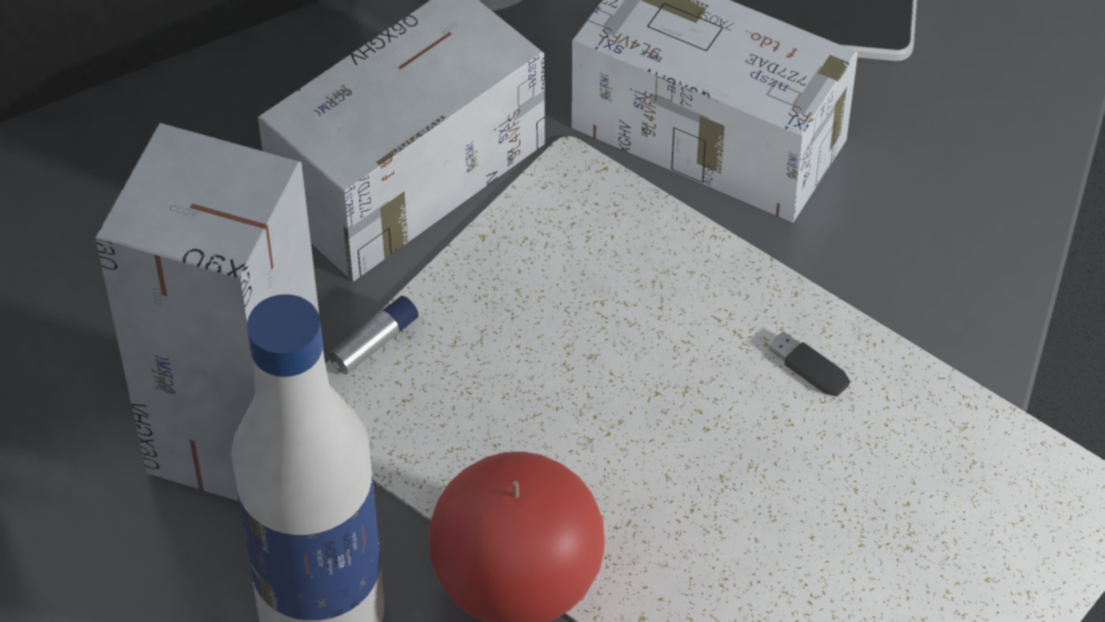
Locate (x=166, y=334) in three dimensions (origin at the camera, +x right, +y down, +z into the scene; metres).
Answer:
(-0.175, 0.011, 1.271)

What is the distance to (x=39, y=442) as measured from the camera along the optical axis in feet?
4.575

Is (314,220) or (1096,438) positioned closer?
(314,220)

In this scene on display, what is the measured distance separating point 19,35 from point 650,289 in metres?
0.345

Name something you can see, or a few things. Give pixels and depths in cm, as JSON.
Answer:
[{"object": "battery", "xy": [373, 334], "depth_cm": 141.4}, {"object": "USB stick", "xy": [810, 364], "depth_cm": 141.0}]

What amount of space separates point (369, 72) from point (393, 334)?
13.6 centimetres

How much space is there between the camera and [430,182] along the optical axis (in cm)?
144.6

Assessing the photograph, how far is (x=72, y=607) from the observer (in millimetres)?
1339

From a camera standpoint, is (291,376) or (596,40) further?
(596,40)

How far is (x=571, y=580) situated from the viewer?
4.220ft

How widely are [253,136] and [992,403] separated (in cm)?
41.9

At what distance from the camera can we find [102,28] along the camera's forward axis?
1461mm

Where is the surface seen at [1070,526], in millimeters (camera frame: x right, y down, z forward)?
(251, 104, 1362)

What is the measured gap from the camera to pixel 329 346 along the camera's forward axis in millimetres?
1429

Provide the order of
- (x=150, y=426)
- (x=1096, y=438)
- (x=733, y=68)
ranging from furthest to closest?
1. (x=1096, y=438)
2. (x=733, y=68)
3. (x=150, y=426)

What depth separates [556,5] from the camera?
1566 mm

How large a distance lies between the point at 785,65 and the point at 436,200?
19.4 centimetres

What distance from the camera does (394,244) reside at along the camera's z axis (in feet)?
4.786
